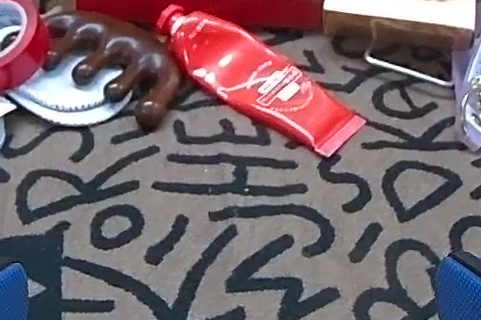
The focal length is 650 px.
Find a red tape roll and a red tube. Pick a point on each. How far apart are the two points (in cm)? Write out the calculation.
Red tape roll: pixel (3, 36), depth ≈ 31.1 cm
Red tube: pixel (215, 52), depth ≈ 32.6 cm
Offset across the image ≈ 10.7 cm
Depth offset = 32.6 − 31.1 = 1.5 cm
Straight-line distance = √(offset across the image² + depth offset²) = √(10.7² + 1.5²) = 10.8 cm
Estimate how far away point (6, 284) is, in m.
0.125
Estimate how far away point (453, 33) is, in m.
0.332
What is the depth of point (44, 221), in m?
0.259
